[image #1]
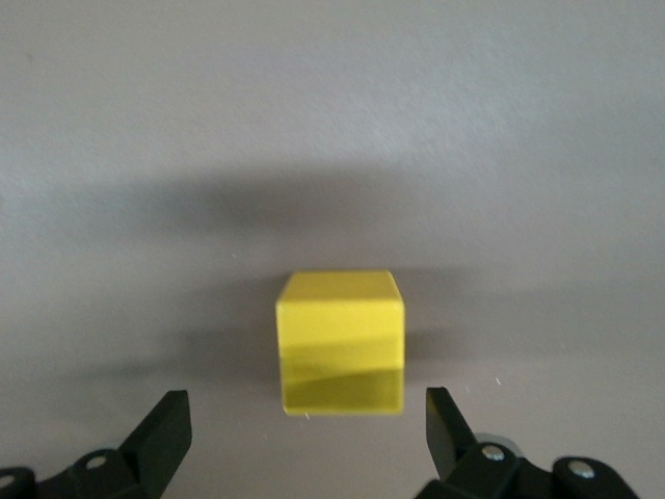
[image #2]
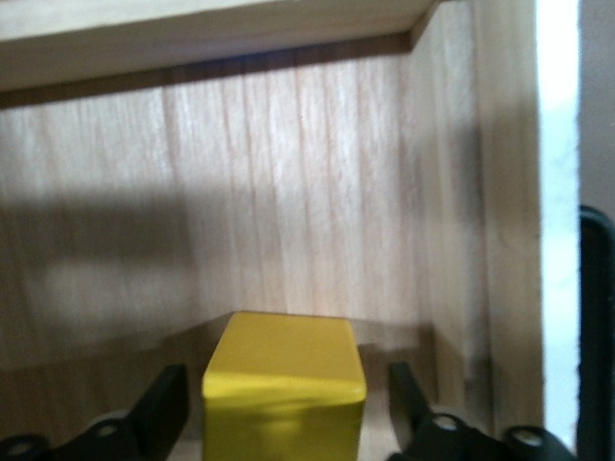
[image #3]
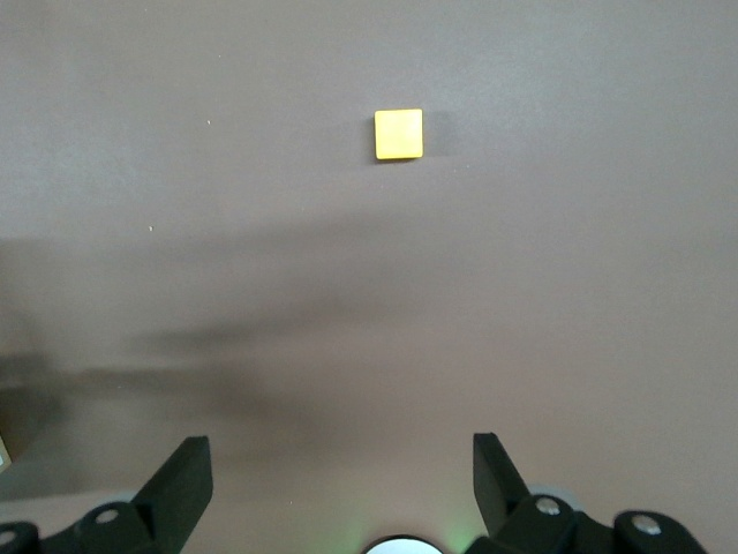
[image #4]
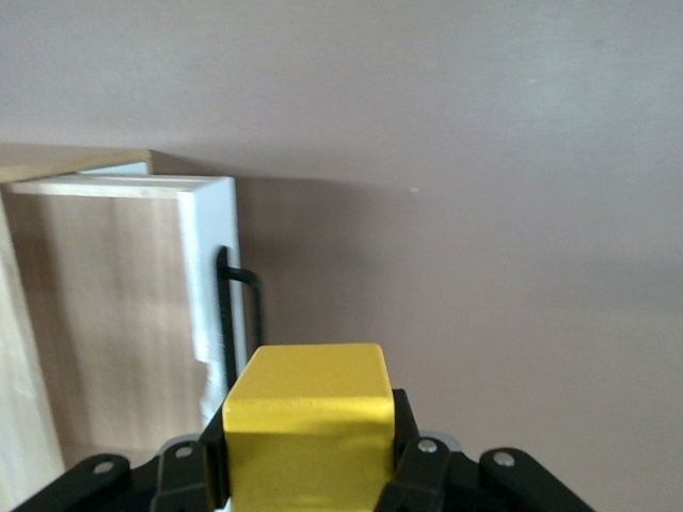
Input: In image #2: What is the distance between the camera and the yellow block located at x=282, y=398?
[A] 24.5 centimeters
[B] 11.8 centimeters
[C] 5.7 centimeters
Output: B
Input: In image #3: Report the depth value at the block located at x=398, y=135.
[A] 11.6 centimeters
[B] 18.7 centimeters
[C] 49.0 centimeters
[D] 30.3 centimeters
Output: C
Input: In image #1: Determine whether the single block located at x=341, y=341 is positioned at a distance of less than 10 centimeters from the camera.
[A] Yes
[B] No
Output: B
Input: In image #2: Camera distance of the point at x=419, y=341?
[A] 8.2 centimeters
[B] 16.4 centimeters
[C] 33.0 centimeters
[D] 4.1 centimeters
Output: B
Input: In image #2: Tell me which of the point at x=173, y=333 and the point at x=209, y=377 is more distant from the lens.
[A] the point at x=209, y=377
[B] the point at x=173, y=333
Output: B
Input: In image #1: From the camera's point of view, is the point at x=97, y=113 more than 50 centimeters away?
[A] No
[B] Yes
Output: A
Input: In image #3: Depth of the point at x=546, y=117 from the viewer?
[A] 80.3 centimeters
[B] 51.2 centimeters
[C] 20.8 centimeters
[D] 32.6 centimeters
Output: B
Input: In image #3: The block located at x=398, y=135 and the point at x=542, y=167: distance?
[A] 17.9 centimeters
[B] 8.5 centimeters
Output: A
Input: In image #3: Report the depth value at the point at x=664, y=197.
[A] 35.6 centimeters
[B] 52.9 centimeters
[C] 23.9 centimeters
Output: B
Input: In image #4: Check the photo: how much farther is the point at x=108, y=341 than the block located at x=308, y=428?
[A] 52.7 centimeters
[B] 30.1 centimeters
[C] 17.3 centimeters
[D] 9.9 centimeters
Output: B
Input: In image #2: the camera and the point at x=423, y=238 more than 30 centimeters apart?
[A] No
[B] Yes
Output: A
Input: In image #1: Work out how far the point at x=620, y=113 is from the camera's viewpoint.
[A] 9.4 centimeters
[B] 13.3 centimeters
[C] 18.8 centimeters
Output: C
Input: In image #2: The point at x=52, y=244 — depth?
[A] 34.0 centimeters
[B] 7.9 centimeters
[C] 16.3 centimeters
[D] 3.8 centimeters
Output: C
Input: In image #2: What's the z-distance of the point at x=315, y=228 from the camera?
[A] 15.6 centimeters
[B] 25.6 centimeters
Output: A
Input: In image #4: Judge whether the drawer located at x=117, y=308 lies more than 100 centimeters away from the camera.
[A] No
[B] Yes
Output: A
